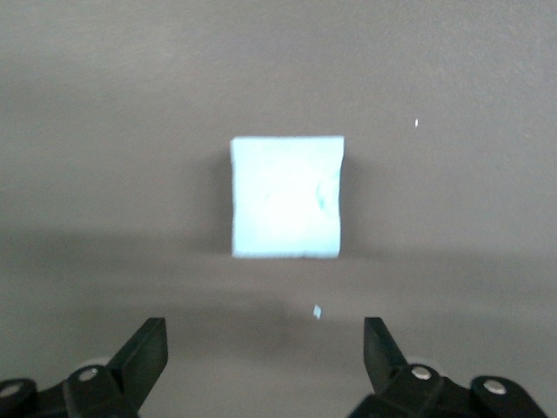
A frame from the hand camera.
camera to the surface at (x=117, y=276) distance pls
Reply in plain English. The surface at (x=117, y=276) lies at roughly 252 millimetres from the camera.
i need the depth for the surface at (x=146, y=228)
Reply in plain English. In this image, the depth of the surface at (x=146, y=228) is roughly 245 millimetres.
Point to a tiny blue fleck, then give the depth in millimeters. (x=318, y=310), 255 millimetres
